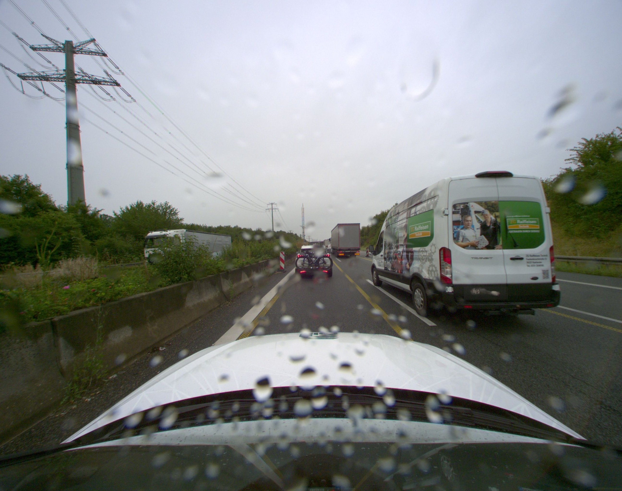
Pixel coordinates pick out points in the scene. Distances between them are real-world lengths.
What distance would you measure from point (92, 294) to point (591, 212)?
28126mm

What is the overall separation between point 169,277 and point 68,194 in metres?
94.3

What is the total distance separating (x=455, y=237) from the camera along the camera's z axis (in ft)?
12.5

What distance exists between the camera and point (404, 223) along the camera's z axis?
19.1 feet

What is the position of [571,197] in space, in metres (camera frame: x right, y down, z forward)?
(22.66, -4.02, 20.55)

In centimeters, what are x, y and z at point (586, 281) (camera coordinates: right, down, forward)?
(1012, 137, 868)

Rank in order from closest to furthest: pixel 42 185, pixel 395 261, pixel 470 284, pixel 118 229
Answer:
pixel 470 284
pixel 395 261
pixel 42 185
pixel 118 229

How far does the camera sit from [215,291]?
6.03 metres

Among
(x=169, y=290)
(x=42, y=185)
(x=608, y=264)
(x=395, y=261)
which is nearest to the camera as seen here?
(x=169, y=290)

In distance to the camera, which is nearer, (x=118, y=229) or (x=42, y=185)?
(x=42, y=185)

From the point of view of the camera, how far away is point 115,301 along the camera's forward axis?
315cm

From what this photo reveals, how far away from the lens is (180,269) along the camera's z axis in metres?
5.10

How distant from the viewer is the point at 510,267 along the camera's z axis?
372cm

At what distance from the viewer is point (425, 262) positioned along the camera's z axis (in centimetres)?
469

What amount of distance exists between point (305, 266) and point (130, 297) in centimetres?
764

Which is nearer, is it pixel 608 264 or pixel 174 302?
pixel 174 302

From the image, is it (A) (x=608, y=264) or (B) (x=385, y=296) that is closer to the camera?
(B) (x=385, y=296)

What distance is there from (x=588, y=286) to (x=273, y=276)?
39.1 ft

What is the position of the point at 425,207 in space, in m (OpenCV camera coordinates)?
(2.23, -0.73, 4.70)

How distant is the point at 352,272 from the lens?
13035 millimetres

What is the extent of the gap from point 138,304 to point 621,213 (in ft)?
88.7

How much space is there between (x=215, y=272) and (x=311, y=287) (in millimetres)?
3357

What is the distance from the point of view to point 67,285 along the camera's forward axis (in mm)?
3256
